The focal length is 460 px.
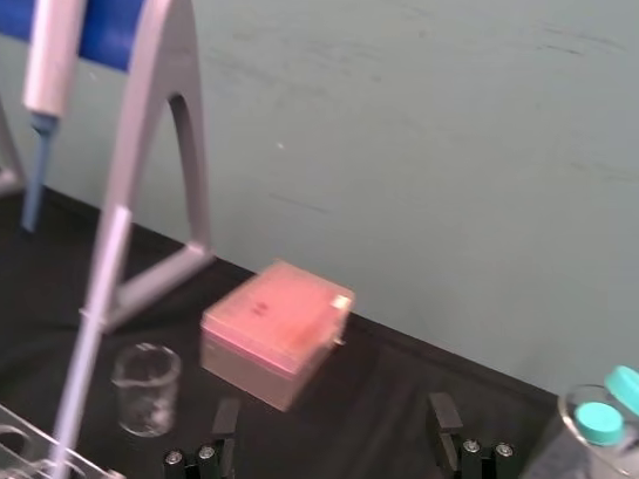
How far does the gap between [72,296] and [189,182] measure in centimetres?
15.2

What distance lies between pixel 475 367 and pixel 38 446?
36.4 cm

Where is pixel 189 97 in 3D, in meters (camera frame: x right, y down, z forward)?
(-0.109, -0.118, 0.384)

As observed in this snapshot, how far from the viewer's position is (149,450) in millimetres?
299

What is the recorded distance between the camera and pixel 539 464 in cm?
30.5

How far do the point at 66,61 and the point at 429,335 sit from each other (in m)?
0.650

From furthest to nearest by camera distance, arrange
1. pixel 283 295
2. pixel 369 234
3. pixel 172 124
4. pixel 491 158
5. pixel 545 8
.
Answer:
pixel 172 124, pixel 369 234, pixel 491 158, pixel 545 8, pixel 283 295

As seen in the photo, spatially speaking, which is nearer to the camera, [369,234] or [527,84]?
[527,84]

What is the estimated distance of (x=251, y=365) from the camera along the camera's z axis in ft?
1.134

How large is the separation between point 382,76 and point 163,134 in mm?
401

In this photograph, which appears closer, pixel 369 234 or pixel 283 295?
pixel 283 295

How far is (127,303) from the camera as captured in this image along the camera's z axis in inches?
15.81

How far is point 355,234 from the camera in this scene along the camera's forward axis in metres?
0.763

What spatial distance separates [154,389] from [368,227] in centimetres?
51.2

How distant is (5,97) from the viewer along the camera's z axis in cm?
93.2

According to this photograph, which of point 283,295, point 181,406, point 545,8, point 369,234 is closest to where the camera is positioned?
point 181,406

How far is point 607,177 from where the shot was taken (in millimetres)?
602

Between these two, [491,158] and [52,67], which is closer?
[52,67]

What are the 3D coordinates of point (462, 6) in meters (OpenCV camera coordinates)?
(0.181, -0.296, 0.593)

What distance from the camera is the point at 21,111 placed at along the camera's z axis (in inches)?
36.50

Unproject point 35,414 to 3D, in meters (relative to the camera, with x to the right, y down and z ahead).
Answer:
(-0.193, 0.119, 0.304)

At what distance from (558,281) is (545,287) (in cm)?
1.9

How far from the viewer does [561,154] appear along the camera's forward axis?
61.2cm
